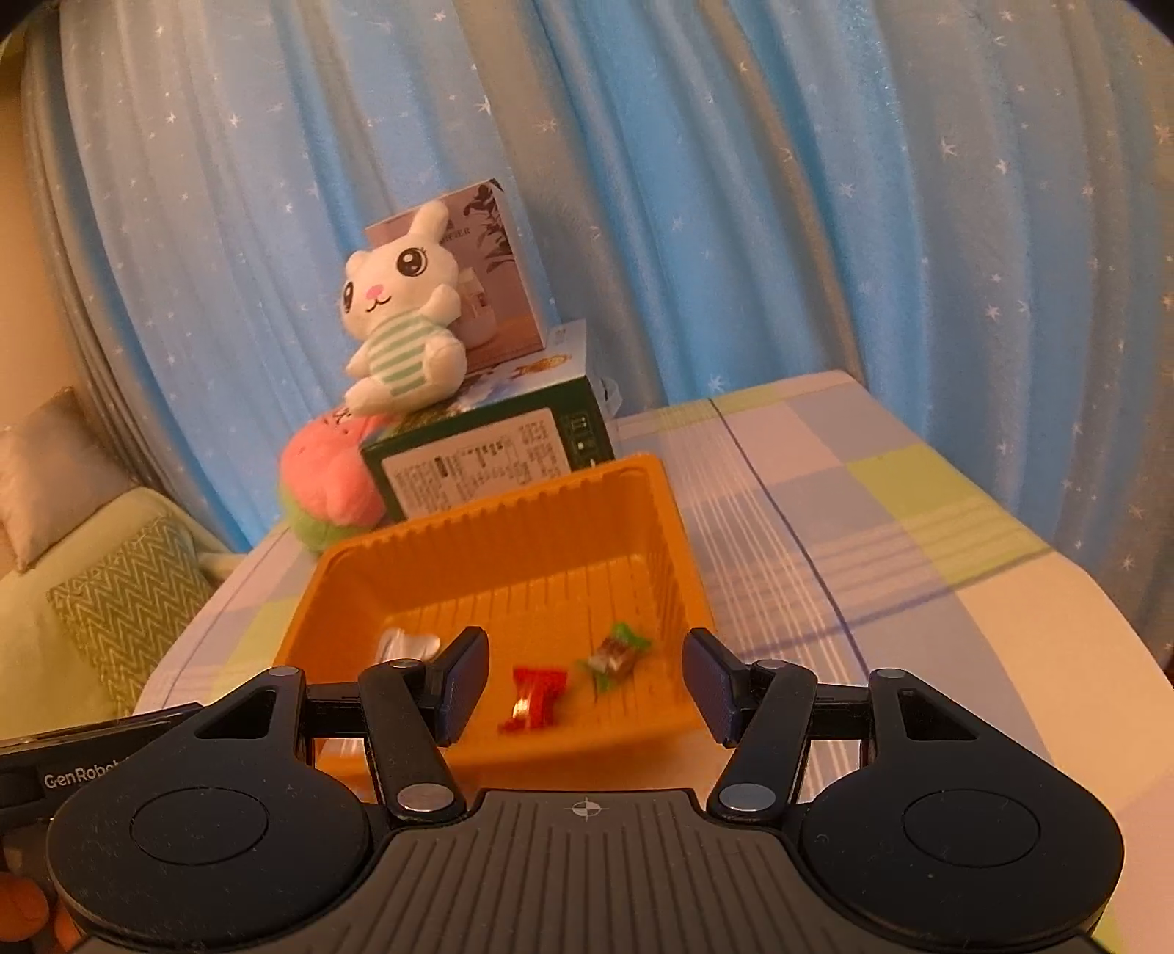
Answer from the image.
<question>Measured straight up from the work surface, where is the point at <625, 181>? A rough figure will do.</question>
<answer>Its height is 273 mm.</answer>
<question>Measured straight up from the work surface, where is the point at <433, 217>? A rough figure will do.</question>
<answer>It's 285 mm up.</answer>
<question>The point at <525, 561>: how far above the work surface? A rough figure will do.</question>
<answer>Its height is 25 mm.</answer>
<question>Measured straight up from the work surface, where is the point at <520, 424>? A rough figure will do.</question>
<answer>It's 103 mm up.</answer>
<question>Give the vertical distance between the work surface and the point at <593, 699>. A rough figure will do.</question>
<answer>It's 0 mm up.</answer>
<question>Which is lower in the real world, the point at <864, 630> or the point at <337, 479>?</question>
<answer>The point at <864, 630> is lower.</answer>
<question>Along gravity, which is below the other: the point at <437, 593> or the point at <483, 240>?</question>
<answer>The point at <437, 593> is lower.</answer>
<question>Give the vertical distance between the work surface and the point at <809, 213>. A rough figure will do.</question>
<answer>Its height is 195 mm.</answer>
